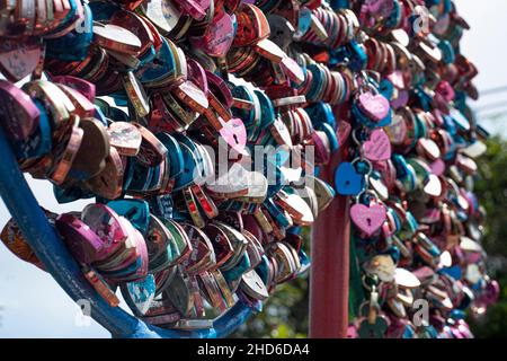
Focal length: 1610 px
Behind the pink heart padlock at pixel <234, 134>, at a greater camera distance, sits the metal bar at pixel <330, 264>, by 0.46 m.
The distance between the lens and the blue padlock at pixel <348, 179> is 2.18 m.
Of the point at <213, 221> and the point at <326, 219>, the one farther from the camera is the point at <326, 219>.
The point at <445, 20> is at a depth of 2.65 m.
